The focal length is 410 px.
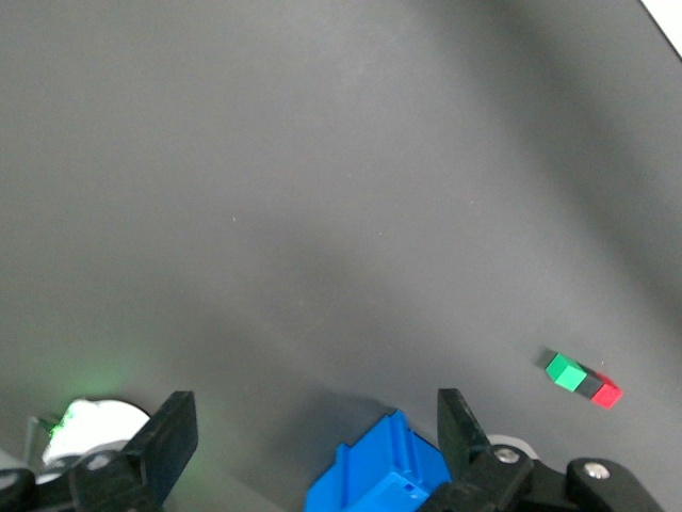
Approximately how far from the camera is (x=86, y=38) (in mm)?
526

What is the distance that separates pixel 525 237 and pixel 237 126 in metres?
0.43

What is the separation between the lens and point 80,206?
596 mm

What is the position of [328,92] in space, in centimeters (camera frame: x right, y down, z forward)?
(-2.0, -22.0, 53.8)

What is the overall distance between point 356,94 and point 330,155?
85 millimetres

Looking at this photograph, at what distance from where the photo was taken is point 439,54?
1.705 feet

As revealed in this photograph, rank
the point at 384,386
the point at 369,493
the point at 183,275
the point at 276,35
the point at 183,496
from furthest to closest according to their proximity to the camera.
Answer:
the point at 183,496 > the point at 384,386 > the point at 183,275 > the point at 369,493 > the point at 276,35

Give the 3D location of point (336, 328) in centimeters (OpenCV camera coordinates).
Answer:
(-1.3, 10.5, 64.6)

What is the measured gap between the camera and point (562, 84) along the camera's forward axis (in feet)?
1.72

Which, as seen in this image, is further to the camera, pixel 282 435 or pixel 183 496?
pixel 183 496

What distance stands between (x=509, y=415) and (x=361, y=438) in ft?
0.83

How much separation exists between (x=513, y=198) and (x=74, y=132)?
2.015 feet

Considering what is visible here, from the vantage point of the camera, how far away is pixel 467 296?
623 millimetres

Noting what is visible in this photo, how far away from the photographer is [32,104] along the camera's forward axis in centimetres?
55.3

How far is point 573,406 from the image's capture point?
2.231 ft

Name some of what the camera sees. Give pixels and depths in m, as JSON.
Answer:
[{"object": "green cube", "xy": [565, 371], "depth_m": 0.622}]

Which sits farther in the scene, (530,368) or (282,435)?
(282,435)

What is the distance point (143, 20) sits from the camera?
51.7 centimetres
